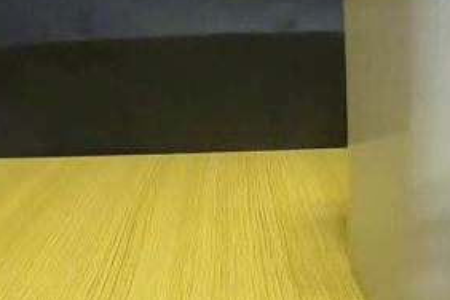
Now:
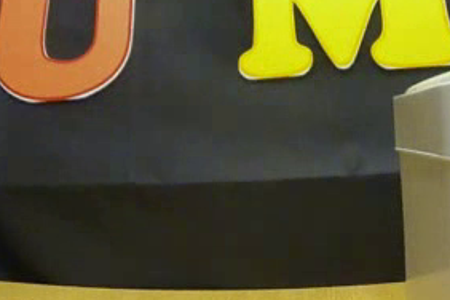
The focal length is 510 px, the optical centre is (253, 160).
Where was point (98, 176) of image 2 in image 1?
[16, 41]
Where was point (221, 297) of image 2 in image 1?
[144, 163]
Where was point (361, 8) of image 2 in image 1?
out of view
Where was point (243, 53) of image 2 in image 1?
out of view
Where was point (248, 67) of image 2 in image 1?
out of view
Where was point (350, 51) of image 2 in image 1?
out of view
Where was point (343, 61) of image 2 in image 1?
out of view
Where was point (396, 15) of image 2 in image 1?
out of view
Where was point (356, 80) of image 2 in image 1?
out of view
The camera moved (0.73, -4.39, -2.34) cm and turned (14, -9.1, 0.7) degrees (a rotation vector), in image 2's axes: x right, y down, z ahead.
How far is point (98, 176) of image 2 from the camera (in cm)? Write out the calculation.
In image 1: (16, 41)
Lens distortion: too large to triangulate
Estimated depth ≈ 71.4 cm
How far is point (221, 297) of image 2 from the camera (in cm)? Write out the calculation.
In image 1: (144, 163)
Lens distortion: too large to triangulate
Estimated depth ≈ 62.5 cm
